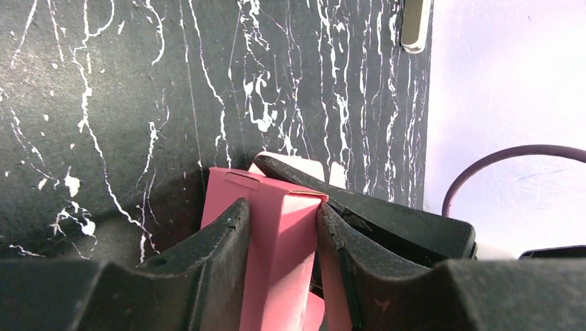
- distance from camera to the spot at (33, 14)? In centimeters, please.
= 11.5
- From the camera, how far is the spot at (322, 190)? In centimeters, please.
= 16.5
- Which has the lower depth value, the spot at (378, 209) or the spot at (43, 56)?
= spot at (43, 56)
